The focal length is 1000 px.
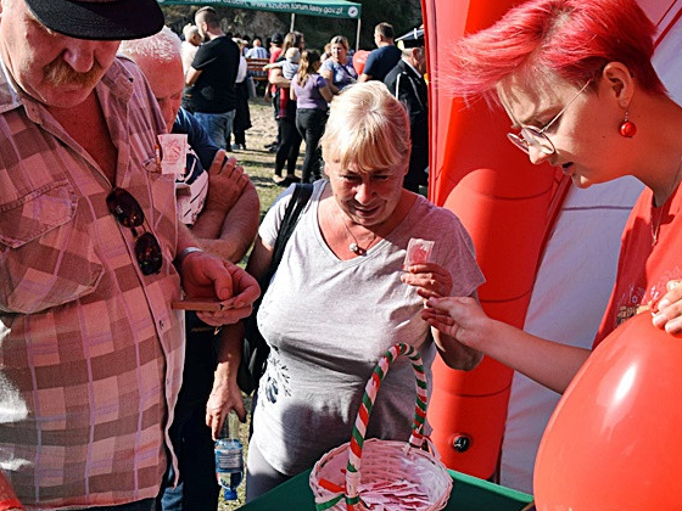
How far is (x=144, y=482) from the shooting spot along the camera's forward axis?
1.90 meters

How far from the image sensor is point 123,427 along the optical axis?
1811 millimetres

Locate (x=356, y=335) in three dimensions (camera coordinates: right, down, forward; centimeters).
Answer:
(4, 20, 251)

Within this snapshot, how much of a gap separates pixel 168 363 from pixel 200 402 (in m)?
1.16

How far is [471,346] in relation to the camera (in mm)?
2203

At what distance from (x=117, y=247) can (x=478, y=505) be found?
3.65 ft

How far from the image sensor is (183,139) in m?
2.01

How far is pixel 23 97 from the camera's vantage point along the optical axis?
1.62 metres

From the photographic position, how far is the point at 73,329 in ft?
5.54

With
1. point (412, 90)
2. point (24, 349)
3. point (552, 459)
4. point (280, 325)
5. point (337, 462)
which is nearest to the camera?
point (552, 459)

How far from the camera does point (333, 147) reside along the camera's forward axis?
2482mm

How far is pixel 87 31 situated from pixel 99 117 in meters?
0.38

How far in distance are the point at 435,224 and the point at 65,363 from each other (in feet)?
3.97

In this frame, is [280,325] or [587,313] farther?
[587,313]

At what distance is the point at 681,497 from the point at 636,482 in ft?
0.17

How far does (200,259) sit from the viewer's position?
193cm

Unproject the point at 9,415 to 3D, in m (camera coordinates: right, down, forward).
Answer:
(-0.58, 0.28, 1.72)

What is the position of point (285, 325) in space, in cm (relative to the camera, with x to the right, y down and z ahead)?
(-14, 18, 257)

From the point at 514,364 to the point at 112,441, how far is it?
0.83m

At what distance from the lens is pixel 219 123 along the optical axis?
8634 millimetres

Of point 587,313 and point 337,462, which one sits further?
point 587,313

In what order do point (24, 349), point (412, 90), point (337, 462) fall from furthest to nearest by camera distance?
point (412, 90)
point (337, 462)
point (24, 349)

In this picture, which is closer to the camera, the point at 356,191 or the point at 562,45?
the point at 562,45
